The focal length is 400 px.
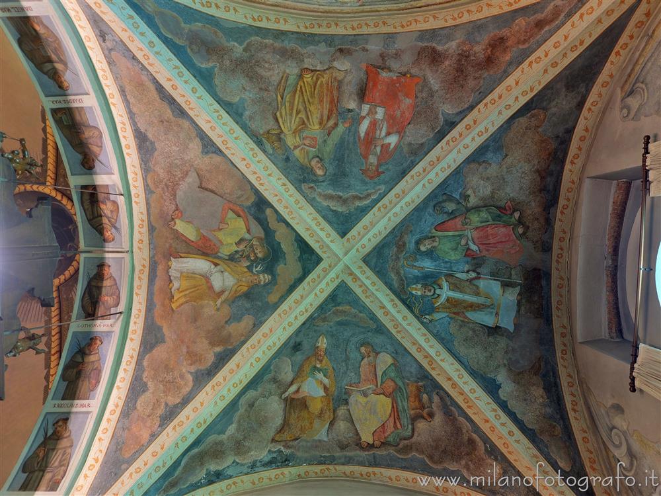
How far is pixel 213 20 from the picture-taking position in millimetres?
5336

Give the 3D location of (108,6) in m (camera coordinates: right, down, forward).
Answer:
(-2.71, -2.95, 4.91)

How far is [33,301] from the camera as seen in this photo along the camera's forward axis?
5191 mm

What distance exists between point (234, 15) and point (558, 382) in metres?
6.93

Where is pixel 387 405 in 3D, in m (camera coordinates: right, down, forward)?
(0.91, 2.52, 6.45)

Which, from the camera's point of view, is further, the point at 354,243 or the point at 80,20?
the point at 354,243

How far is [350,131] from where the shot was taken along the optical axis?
6.05 metres

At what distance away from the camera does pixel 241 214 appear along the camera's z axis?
633 centimetres

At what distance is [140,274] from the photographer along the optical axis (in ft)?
20.4

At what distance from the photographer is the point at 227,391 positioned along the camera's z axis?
6.30m

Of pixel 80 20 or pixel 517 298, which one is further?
pixel 517 298

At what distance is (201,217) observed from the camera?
6258 millimetres

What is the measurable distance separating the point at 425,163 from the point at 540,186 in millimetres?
1721

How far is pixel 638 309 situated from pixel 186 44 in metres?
6.54

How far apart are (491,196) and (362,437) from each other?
4296 millimetres

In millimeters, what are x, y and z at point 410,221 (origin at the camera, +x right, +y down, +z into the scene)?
(1264, -425, 6383)

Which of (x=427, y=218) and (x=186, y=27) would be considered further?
(x=427, y=218)

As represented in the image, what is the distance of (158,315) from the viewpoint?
20.6 feet

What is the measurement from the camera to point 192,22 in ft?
17.4

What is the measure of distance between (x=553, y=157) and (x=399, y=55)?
265cm

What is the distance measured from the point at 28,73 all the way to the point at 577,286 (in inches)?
304
